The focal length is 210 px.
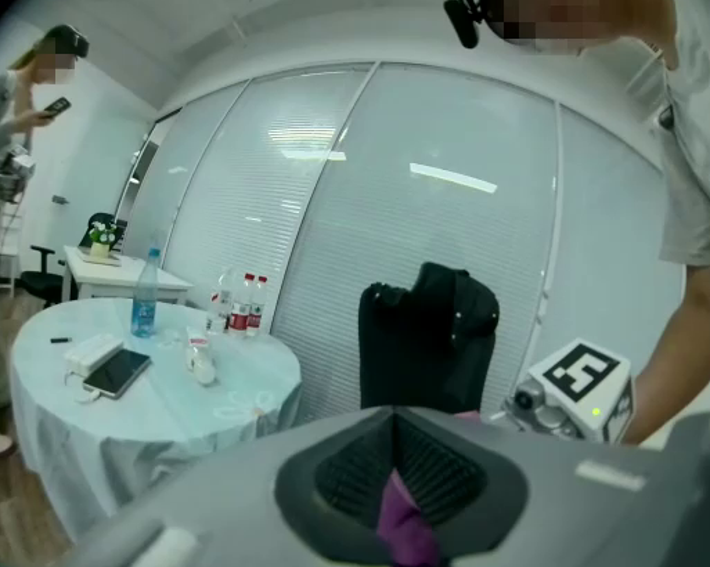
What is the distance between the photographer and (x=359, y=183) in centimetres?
93.5

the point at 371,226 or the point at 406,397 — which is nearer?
the point at 406,397

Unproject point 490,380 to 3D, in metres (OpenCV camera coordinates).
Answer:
(0.553, 0.398, 0.688)

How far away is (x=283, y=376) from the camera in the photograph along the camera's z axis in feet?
1.731

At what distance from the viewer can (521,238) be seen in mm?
722

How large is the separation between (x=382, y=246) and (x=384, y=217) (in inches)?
5.18

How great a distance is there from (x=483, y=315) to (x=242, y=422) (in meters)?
0.675

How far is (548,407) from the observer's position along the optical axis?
110 mm

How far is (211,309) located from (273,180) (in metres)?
0.767

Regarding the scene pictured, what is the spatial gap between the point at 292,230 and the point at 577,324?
1397 mm

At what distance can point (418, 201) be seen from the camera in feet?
2.801

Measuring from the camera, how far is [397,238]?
857mm

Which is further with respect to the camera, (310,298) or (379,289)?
(310,298)

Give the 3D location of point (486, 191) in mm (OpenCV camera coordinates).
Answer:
(563, -423, 781)

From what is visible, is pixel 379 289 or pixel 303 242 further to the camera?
pixel 303 242

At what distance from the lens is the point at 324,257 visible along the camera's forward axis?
3.060 feet

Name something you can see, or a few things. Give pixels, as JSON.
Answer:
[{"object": "cloth", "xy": [404, 513]}]

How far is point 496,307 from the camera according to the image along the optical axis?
58.0cm
